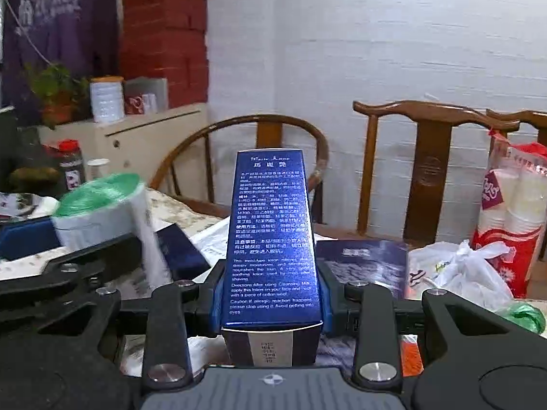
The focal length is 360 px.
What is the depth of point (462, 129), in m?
1.232
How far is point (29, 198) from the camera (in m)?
0.908
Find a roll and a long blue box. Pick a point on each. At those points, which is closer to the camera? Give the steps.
Roll: pixel (104, 211), depth ≈ 15.1 cm
Long blue box: pixel (271, 240), depth ≈ 12.4 cm
Comparison: 12.4 < 15.1
Closer to the camera: long blue box
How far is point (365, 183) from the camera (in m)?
1.081
